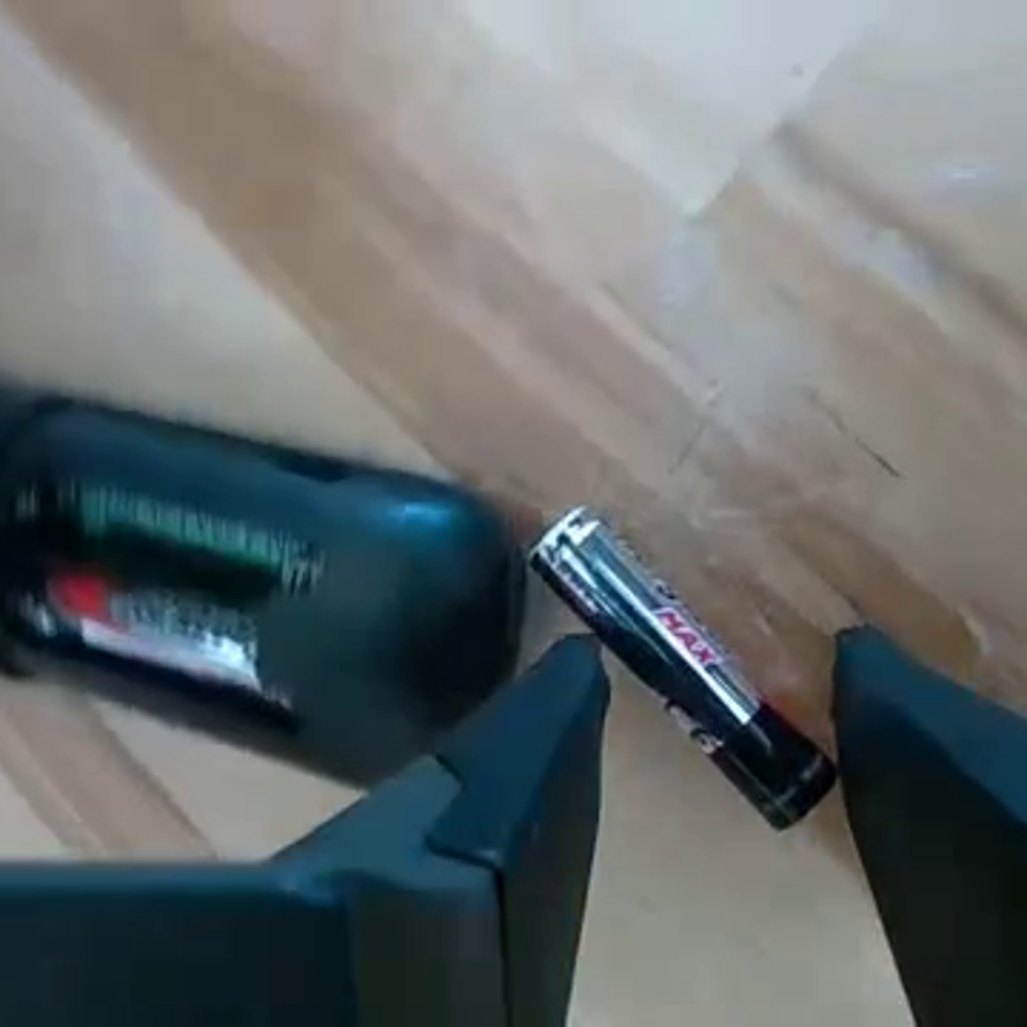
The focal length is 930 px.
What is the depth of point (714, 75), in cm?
8.8
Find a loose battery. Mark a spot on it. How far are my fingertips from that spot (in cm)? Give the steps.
Where the fingertips would meet: at (726, 682), depth ≈ 11.0 cm
Loose battery: at (683, 666), depth ≈ 9.2 cm
Ahead = object depth − fingertip depth = 9.2 − 11.0 = -1.8 cm
Right of the fingertips ≈ -0.6 cm
Down from the fingertips ≈ -0.5 cm
Straight-line distance = √(ahead² + right² + down²) = √((-1.8)² + (-0.6)² + (-0.5)²) = 2.0 cm
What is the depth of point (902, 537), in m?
0.089
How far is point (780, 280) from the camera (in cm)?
8.9
